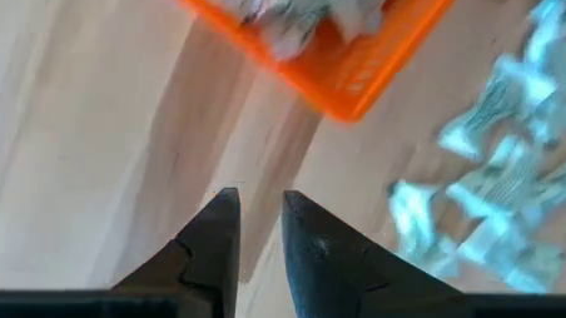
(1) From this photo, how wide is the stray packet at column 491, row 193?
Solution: around 0.030 metres
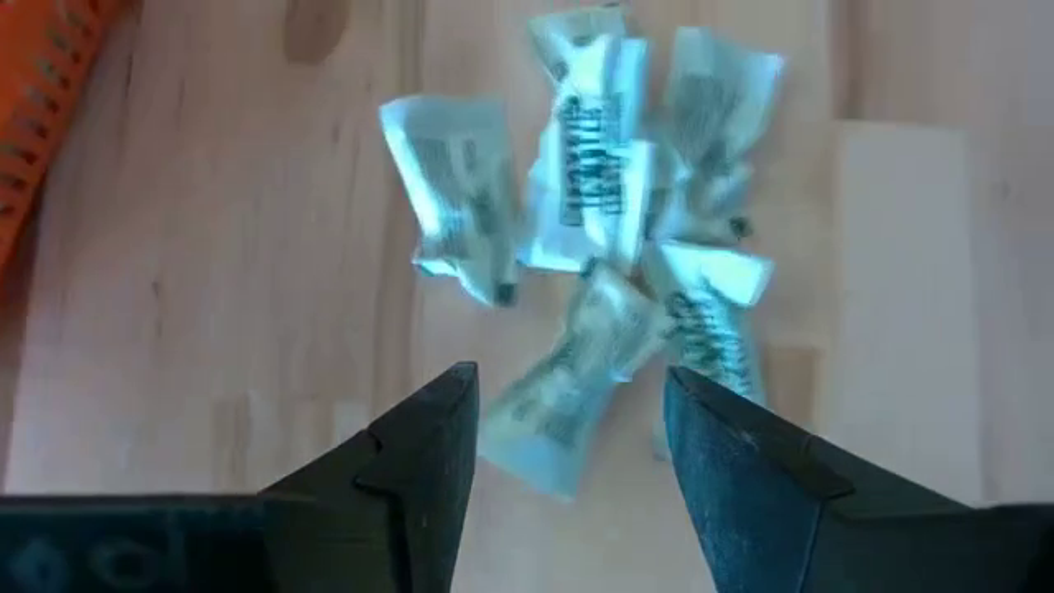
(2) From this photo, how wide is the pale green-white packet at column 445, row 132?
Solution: around 0.028 metres
